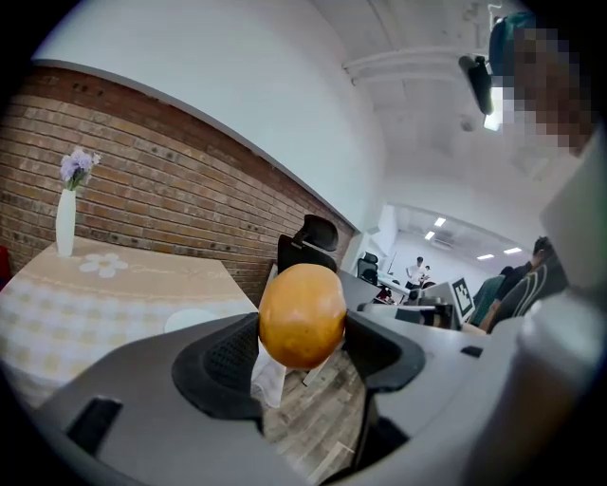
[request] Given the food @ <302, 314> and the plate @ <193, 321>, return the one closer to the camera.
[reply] food
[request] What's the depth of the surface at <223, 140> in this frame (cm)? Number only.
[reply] 67.0
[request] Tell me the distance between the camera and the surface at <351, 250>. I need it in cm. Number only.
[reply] 248.9
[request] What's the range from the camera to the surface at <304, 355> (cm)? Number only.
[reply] 7.6
